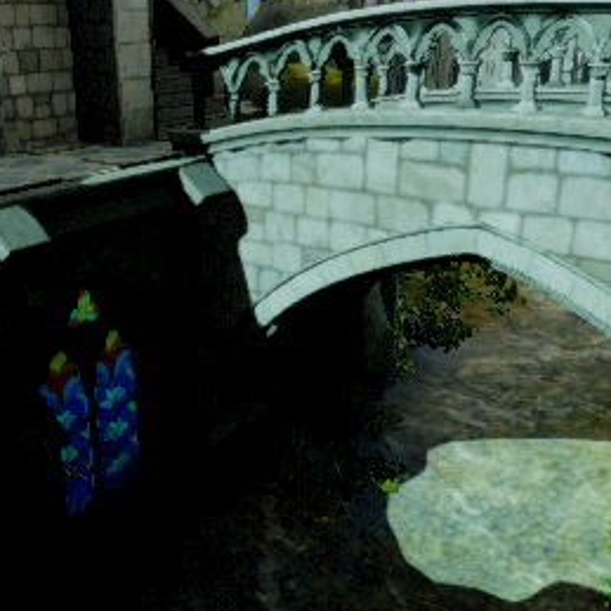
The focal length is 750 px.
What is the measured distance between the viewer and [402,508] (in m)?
13.4

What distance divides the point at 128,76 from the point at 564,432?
34.3ft

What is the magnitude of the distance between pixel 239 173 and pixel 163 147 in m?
1.62

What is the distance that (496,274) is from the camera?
80.8ft

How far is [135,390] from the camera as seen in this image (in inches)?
455

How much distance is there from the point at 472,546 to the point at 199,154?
7.52 meters

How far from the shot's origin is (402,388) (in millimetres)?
17568

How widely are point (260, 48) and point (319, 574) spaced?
7643mm

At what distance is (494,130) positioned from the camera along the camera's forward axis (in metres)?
8.53

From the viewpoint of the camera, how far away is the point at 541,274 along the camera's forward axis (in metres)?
8.81

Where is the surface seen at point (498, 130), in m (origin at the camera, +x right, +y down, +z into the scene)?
(2.01, -1.90, 8.51)

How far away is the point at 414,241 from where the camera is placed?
9.53m

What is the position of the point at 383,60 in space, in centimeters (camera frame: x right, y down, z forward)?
(118, -404, 1259)

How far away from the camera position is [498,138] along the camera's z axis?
853cm

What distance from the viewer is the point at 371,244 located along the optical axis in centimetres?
981

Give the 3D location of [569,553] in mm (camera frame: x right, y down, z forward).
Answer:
(3942, 3794, 12444)

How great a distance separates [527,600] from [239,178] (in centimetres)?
732
